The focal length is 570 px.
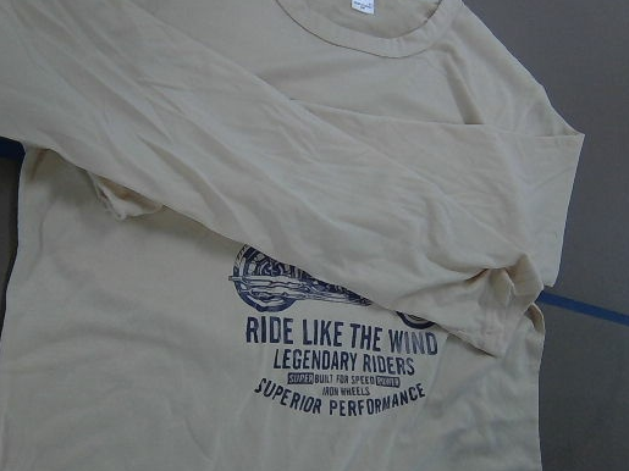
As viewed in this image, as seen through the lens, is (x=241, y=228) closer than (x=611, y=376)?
Yes

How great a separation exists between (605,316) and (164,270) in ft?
1.36

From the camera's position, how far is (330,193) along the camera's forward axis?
408 millimetres

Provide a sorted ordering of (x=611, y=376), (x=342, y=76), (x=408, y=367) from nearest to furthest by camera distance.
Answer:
(x=408, y=367) → (x=342, y=76) → (x=611, y=376)

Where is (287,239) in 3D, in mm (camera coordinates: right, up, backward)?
(-18, -3, -381)

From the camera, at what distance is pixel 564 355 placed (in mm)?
499

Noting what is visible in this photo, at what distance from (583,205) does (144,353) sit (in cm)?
43.4

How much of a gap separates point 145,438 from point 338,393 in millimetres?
130

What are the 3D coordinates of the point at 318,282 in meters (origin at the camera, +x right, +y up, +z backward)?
(0.003, -0.033, -0.399)

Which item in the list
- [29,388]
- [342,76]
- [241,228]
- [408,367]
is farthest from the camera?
[342,76]

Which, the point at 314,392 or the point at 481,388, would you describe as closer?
the point at 314,392

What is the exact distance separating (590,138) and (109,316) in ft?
1.62

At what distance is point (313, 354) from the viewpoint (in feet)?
1.25

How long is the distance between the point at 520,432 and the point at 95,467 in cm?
32.2

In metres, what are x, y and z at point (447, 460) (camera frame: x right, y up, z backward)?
(0.097, -0.165, -0.414)

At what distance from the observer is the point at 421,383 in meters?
0.42

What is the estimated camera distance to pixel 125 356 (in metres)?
0.32

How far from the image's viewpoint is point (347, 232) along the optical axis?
40.3 cm

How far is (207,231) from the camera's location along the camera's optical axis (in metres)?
0.36

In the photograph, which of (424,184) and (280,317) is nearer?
(280,317)

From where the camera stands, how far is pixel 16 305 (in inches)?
11.93

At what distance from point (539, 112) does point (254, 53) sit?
11.38 inches

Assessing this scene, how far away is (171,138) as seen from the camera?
36.0 cm
